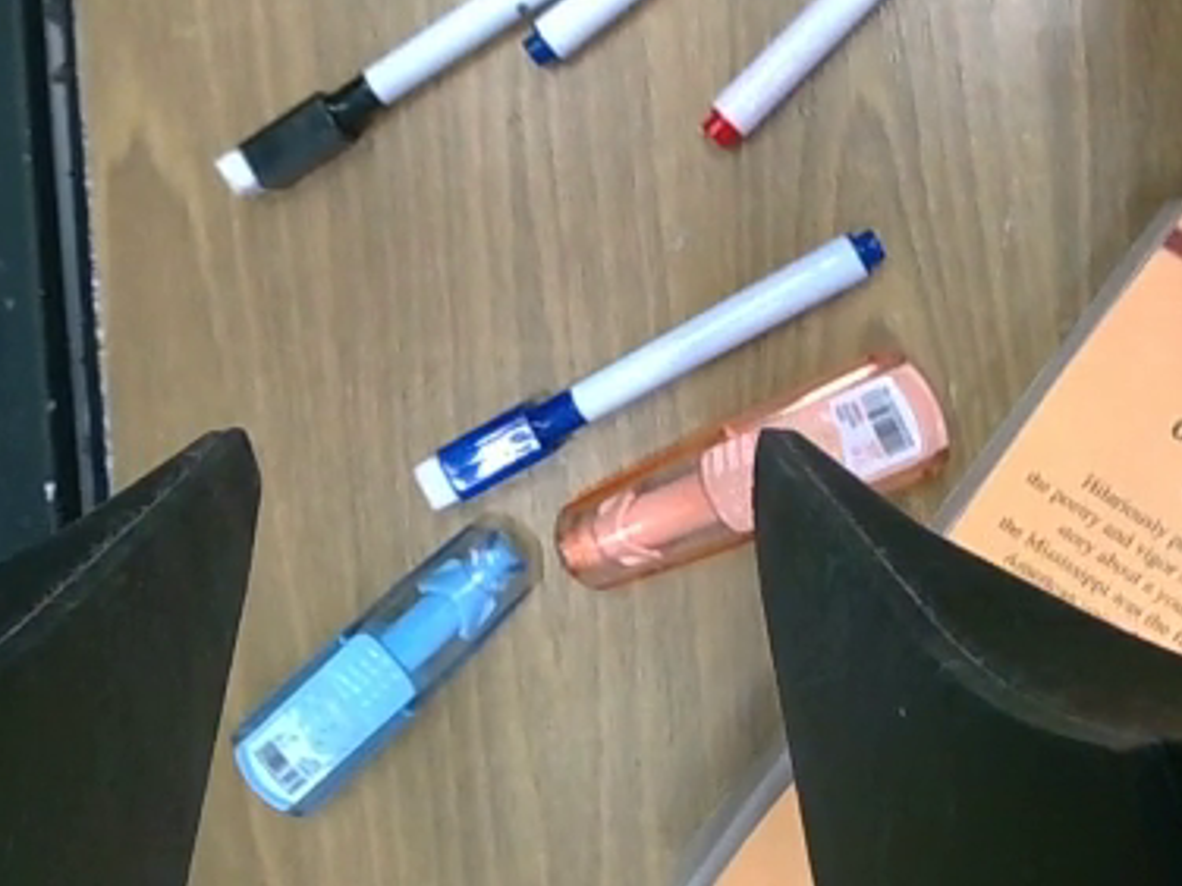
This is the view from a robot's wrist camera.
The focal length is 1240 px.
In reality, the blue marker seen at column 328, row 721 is 2.2 cm wide.
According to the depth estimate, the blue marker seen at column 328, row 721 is 27.8 cm from the camera.
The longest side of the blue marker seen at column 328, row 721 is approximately 8.6 cm.
